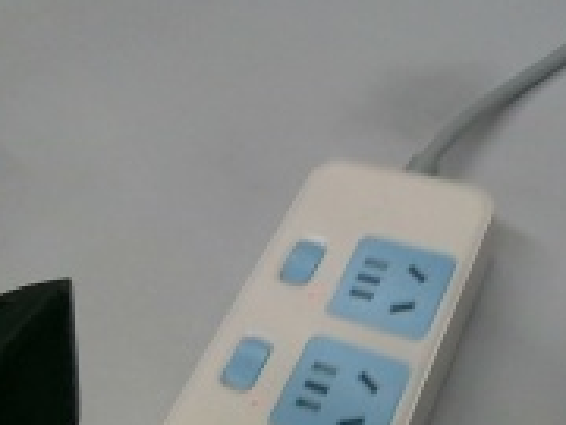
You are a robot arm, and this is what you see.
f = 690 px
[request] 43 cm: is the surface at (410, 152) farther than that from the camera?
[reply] Nope.
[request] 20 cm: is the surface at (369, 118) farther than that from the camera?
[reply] Yep.
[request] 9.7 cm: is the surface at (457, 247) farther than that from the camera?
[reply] Yep.
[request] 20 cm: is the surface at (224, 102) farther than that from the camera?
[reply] Yep.
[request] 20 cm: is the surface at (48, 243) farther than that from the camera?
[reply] Yep.
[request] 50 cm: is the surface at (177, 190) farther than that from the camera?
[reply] Nope.
